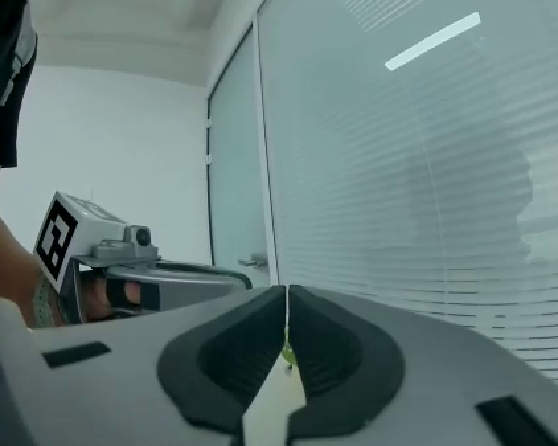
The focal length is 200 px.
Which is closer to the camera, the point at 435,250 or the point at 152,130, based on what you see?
the point at 435,250

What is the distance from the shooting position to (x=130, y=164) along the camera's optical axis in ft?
4.155

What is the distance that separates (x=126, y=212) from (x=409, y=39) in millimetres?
1737

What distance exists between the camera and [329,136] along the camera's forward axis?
1.620 feet

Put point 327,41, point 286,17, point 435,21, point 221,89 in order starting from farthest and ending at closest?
point 221,89, point 286,17, point 327,41, point 435,21

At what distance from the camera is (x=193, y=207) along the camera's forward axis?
1.492m

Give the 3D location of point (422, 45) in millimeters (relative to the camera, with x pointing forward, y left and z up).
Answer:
(245, -293, 341)

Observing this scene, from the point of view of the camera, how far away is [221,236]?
132.3cm

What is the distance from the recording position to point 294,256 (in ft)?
2.223

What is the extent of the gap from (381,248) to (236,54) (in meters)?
1.385

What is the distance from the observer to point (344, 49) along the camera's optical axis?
39.8 cm

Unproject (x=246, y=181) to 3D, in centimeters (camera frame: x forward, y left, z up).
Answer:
(94.1, 15.8, 19.5)

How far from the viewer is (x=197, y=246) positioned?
59.14 inches

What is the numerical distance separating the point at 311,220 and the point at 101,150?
1625mm

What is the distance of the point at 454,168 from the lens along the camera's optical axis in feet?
0.879

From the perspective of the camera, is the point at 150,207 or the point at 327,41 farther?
the point at 150,207

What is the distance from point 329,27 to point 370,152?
0.437m

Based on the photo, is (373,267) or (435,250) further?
(373,267)

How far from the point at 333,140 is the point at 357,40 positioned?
28.3 centimetres

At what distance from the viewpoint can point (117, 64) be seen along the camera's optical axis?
3.829 ft

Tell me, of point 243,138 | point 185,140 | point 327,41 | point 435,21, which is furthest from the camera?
point 185,140

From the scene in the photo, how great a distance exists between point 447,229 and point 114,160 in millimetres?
1842

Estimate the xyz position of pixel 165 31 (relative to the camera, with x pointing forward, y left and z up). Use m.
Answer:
(1.349, 1.249, 1.952)
